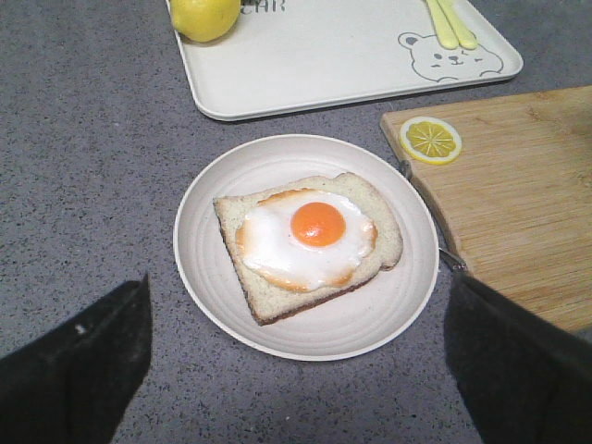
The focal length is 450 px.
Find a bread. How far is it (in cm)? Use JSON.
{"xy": [272, 302], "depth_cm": 31.2}
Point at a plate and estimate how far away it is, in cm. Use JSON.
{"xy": [356, 323], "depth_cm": 32.2}
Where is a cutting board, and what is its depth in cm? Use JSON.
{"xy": [511, 203], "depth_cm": 39.3}
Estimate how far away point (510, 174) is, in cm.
41.3
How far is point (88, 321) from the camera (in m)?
0.08
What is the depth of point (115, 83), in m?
0.46
